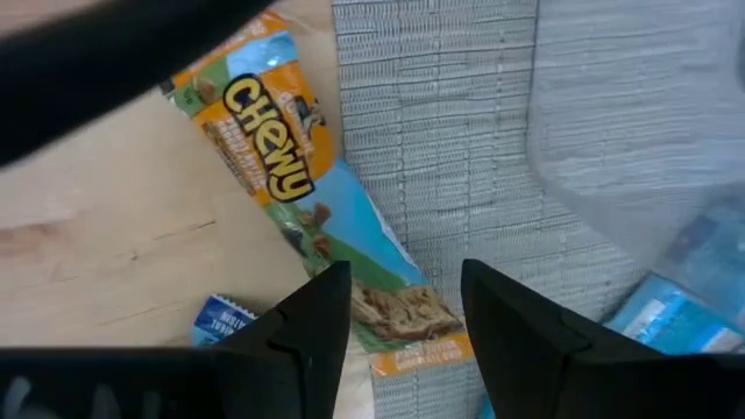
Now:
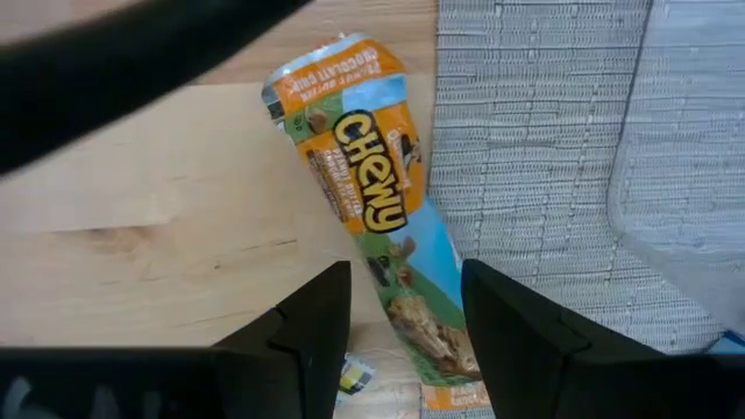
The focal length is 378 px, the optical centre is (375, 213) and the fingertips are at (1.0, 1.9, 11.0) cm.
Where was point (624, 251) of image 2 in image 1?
[550, 199]
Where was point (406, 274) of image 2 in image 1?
[322, 241]
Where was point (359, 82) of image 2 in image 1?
[242, 44]
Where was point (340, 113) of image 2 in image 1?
[227, 80]
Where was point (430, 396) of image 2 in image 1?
[376, 363]
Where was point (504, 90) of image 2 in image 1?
[408, 44]
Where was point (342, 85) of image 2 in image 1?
[227, 50]
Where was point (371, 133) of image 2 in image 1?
[262, 97]
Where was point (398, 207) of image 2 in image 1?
[302, 173]
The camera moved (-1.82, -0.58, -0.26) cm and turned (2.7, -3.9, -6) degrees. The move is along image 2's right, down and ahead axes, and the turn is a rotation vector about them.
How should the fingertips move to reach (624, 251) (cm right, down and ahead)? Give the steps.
In image 1: (550, 199)
Lens distortion: small
Corrected for the turn = (550, 199) rotated by (-2.7, 3.9, 6) degrees = (582, 237)
Disparity in x = 582 − 624 = -42 px
Pixels from centre = 582 − 375 = 207 px
Depth = (focal length × move right − pixels from centre × move ahead) ÷ disparity = (378 × (-1.82) − 207 × (-0.26)) ÷ (-42) = (-687.96 − (-53.82)) ÷ (-42) = -634.14 ÷ (-42) = 15.1 cm
Right of the camera ≈ 10.1 cm
Down from the camera ≈ 1.5 cm
From the fingertips = (right, down, depth) − fingertips = (10.1, 1.5, 15.1) − (1.0, 1.9, 11.0) = (9.1, -0.4, 4.1) cm
Would closing now pinch that exact spot? no
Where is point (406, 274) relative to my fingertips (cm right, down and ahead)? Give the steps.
In image 1: (322, 241)
Lens distortion: small
Corrected for the turn = (322, 241) rotated by (-2.7, 3.9, 6) degrees = (344, 254)
Disparity in x = 344 − 406 = -62 px
Pixels from centre = 344 − 375 = -31 px
Depth = (focal length × move right − pixels from centre × move ahead) ÷ disparity = (378 × (-1.82) − (-31) × (-0.26)) ÷ (-62) = (-687.96 − 8.06) ÷ (-62) = -696.02 ÷ (-62) = 11.2 cm
Right of the camera = (x − centre x) × depth ÷ focal length = (406 − 375) × 11.2 ÷ 378 = 0.9 cm
Down from the camera = (y − centre y) × depth ÷ focal length = (274 − 213) × 11.2 ÷ 378 = 1.8 cm
From the fingertips = (right, down, depth) − fingertips = (0.9, 1.8, 11.2) − (1.0, 1.9, 11.0) = (-0.1, -0.1, 0.2) cm
Would closing now pinch that exact spot? yes
